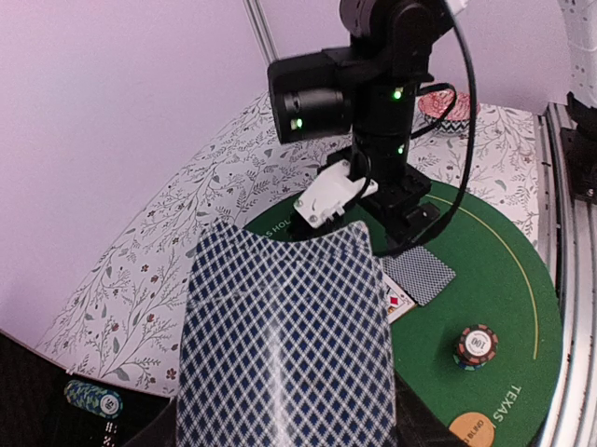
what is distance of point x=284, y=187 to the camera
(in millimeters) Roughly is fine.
Approximately 546 millimeters.
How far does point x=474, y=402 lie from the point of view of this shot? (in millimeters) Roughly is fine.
Approximately 247 millimeters.
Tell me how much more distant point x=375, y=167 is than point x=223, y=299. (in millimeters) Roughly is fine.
Approximately 203 millimeters.
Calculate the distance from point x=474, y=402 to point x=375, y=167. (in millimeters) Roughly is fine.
Approximately 258 millimeters.
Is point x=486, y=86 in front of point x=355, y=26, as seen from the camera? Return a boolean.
False
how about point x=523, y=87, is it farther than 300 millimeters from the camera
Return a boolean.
True
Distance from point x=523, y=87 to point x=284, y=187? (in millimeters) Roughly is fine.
Approximately 581 millimeters.
